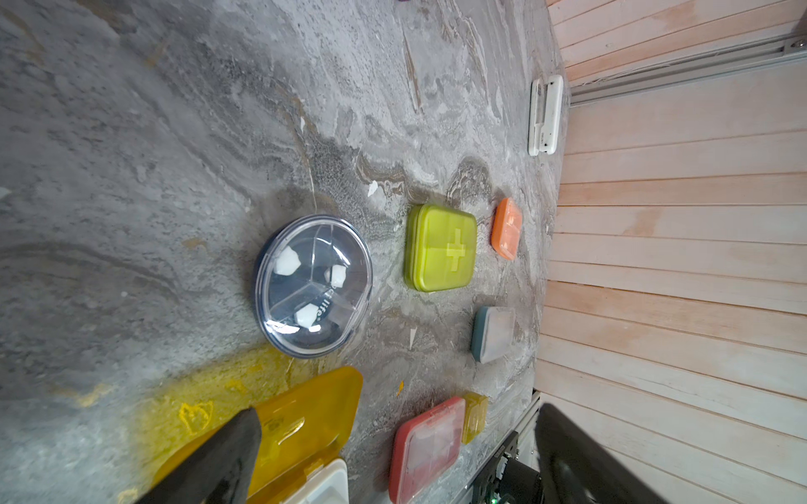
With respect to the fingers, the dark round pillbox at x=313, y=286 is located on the left.
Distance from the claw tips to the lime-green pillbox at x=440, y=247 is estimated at 0.159 m.
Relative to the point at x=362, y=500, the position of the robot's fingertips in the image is higher.
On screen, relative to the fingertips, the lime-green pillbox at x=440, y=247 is higher.
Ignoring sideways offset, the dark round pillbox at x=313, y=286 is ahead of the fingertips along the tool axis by 0.074 m.
